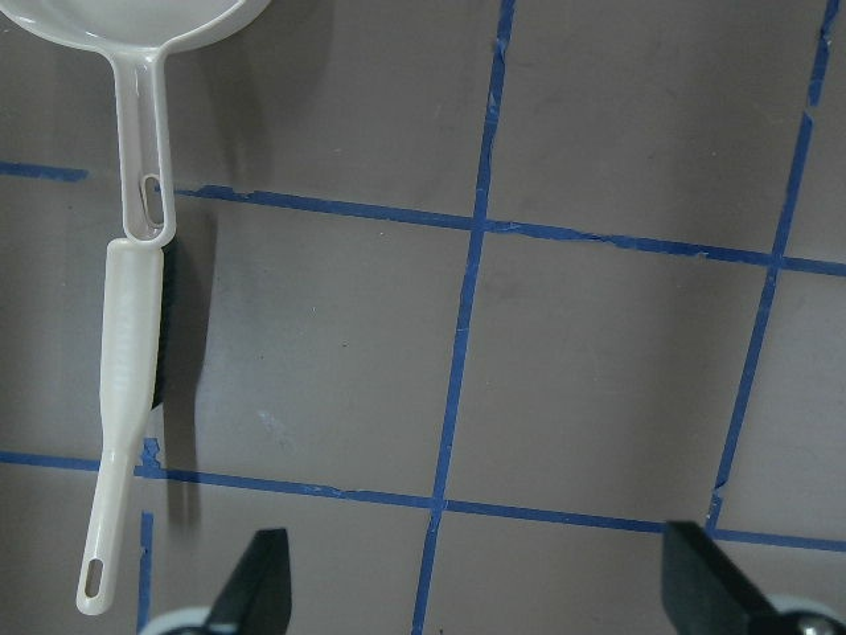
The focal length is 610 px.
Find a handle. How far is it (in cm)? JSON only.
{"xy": [139, 73], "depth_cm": 37.9}
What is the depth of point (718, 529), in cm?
53.5
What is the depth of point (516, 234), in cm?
47.7
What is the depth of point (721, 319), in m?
0.492
